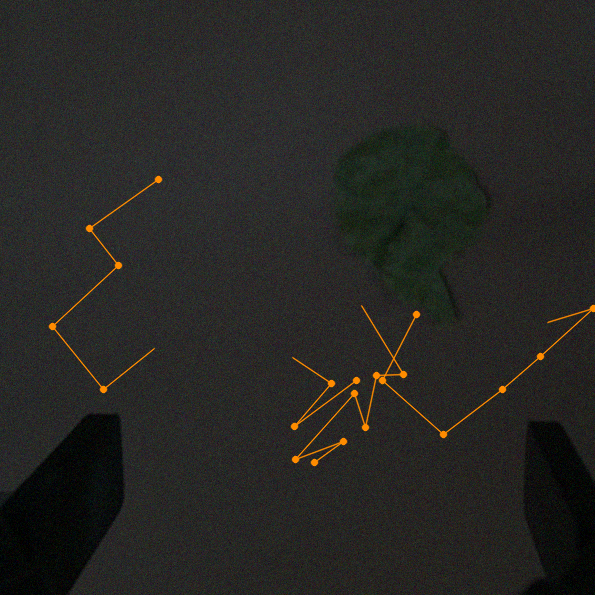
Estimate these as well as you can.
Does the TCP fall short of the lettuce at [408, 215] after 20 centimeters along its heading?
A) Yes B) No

A) Yes

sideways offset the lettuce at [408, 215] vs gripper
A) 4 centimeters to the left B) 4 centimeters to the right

B) 4 centimeters to the right

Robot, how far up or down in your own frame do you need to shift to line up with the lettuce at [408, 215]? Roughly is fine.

2 centimeters up

